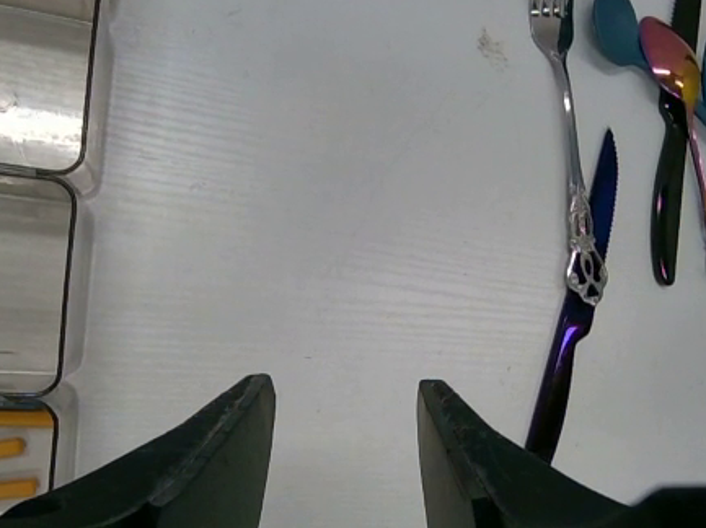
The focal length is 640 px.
**Question:** The silver fork @ (560, 62) lands on which side, left or right, if the image is flipped side-to-side?
[a] right [b] left
**Answer:** [b]

**Question:** If you covered the half of the photo that does show the silver fork @ (560, 62), which half would stay visible, right or left?
[a] right [b] left
**Answer:** [b]

**Question:** With y measured upward from the image's bottom edge, is the y of the silver fork @ (560, 62) greater than the y of the purple knife @ (579, 300)?
[a] no [b] yes
**Answer:** [b]

